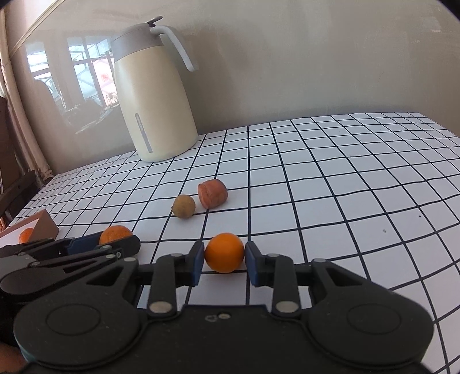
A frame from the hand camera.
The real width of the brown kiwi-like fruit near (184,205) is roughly 2.4 cm.
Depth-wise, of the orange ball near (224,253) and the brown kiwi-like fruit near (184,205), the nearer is the orange ball.
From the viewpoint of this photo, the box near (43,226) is 23.6 cm away.
